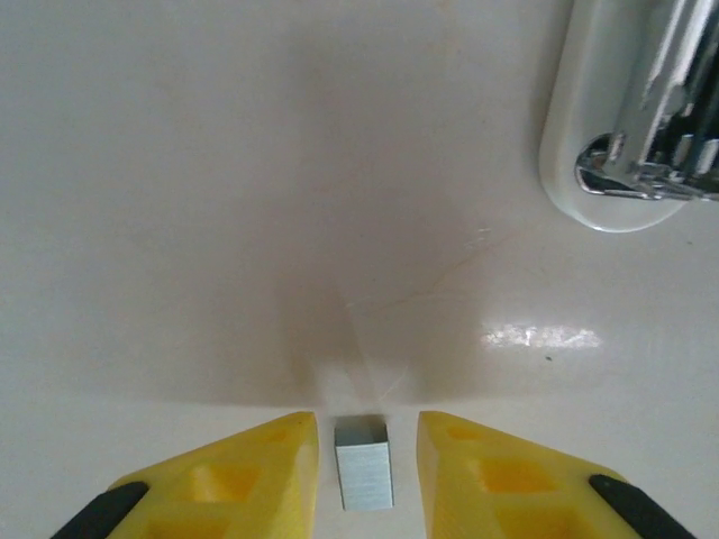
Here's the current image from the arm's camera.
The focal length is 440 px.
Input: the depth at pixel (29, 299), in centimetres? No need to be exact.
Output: 9
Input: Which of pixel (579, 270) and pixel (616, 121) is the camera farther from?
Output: pixel (579, 270)
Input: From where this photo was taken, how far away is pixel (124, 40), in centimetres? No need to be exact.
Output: 7
